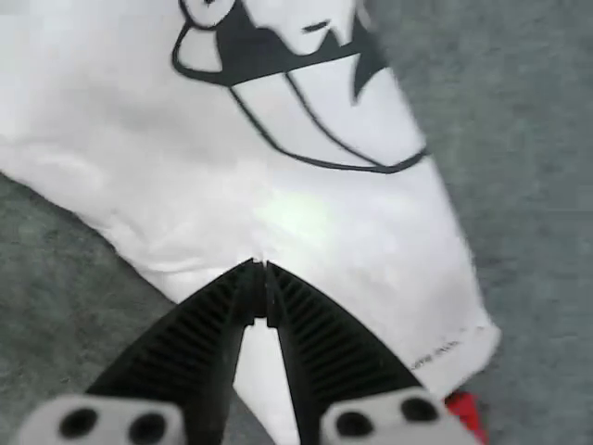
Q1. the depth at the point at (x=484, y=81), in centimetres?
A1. 18.5 centimetres or so.

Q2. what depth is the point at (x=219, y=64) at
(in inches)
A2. I'd estimate 6.7 inches.

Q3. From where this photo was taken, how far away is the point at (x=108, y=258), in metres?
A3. Looks like 0.191 metres.

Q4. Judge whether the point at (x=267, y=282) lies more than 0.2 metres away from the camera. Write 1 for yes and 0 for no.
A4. 0

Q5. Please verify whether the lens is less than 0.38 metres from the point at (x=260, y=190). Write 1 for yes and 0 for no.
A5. 1

